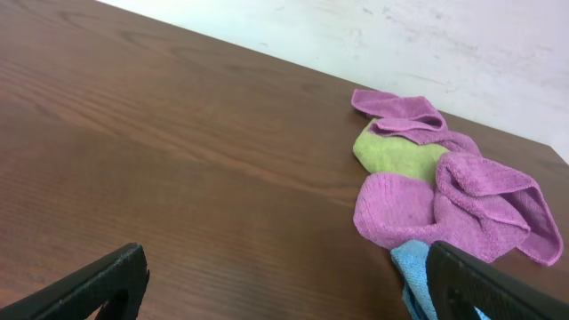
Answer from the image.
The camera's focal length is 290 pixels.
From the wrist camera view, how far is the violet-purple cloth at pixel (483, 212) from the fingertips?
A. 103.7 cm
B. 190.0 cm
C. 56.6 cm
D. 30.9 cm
D
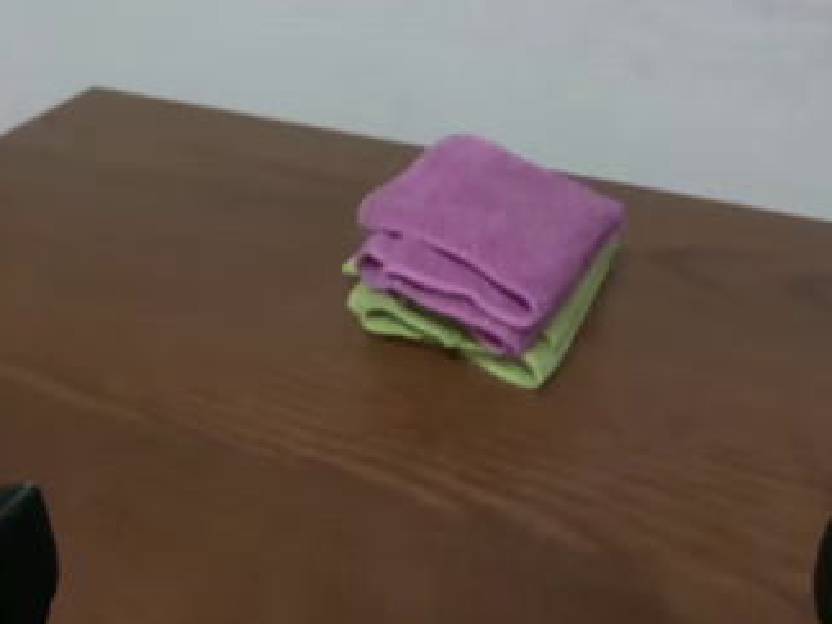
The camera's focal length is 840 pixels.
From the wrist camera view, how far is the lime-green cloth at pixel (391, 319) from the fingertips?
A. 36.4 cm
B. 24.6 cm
A
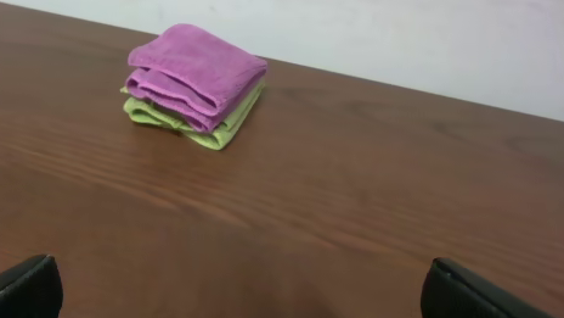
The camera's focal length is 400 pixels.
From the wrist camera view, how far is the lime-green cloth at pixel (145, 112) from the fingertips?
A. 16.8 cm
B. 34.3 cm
B
